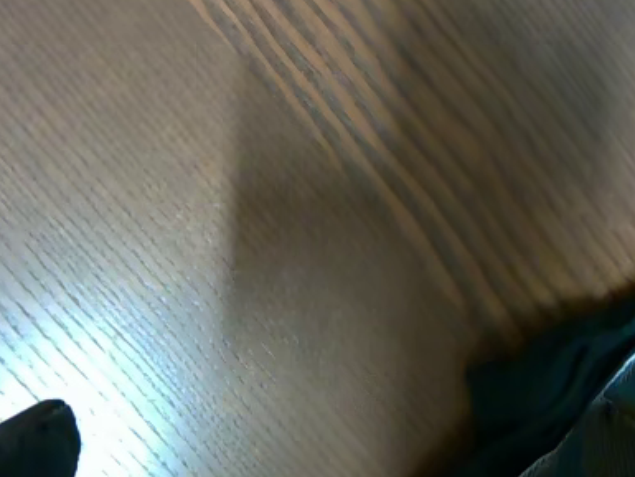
viewer distance to the spot at (208, 354): 20.6 centimetres
lens-to-spot at (43, 142) distance: 19.8 centimetres
the spot at (22, 365) camera distance: 19.5 centimetres
3D distance between the spot at (17, 207) and the spot at (22, 365): 5.7 centimetres
